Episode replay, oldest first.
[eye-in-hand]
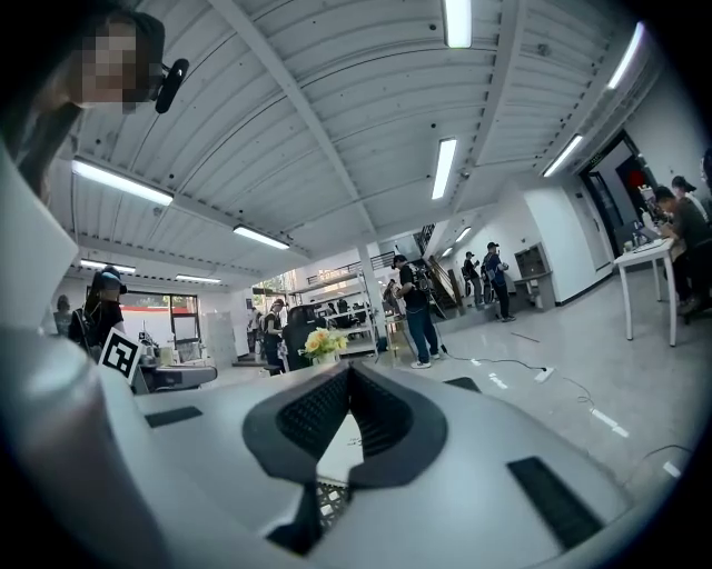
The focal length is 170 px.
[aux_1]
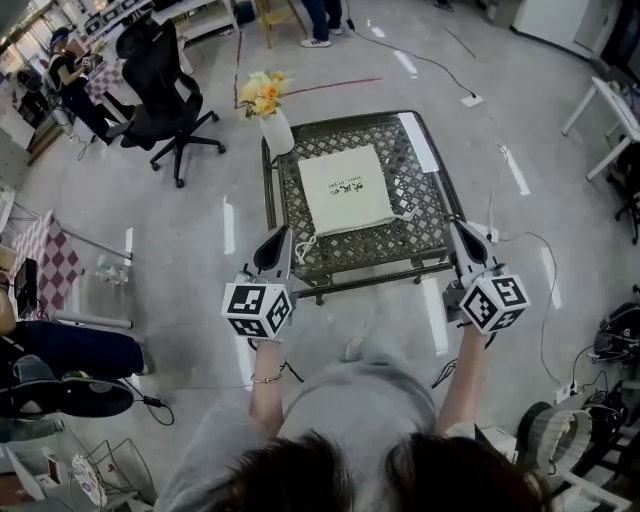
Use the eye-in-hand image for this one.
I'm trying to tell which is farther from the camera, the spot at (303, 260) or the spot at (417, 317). spot at (303, 260)
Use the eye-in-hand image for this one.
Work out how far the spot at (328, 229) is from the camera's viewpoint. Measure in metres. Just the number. 3.64
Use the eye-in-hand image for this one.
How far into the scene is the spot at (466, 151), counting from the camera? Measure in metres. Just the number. 1.91
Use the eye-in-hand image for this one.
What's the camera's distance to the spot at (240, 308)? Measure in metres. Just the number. 5.33
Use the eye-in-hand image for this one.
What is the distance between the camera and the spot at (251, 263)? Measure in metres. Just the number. 4.31
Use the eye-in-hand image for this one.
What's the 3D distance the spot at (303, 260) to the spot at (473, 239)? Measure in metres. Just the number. 5.28
